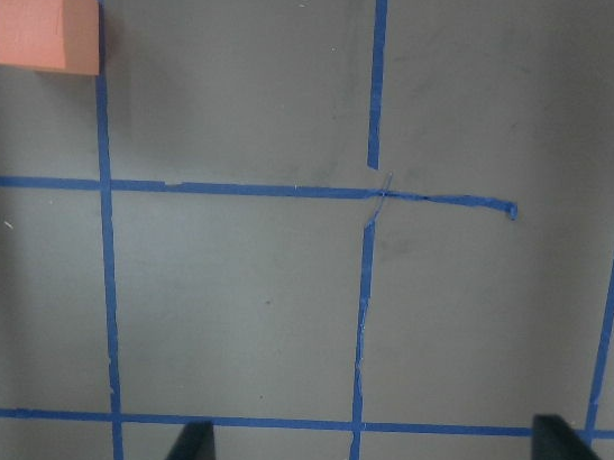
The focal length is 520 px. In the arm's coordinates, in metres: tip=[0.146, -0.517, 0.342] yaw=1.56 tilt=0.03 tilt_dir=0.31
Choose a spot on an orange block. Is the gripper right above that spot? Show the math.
Orange block: at (43, 21)
Spot straight below the gripper: (343, 257)
Gap right in the picture ~ -0.228 m
Gap up in the picture ~ 0.200 m
Picture right, in the arm's axes = (cos(yaw), sin(yaw)) = (cos(1.56), sin(1.56)) = (0.011, 1.000)
Picture up, in the arm's axes = (-sin(yaw), cos(yaw)) = (-1.000, 0.011)
Move = gap right * picture right + gap up * picture up = -0.228 * (0.011, 1.000) + 0.200 * (-1.000, 0.011) = (-0.203, -0.226) m
New position = tip + move = (0.146, -0.517) + (-0.203, -0.226) = (-0.057, -0.743) m
Distance to move = sqrt((-0.203)**2 + (-0.226)**2) = 0.304 m
Lined up (within 0.02 m)? 0.304 >= 0.02, so no
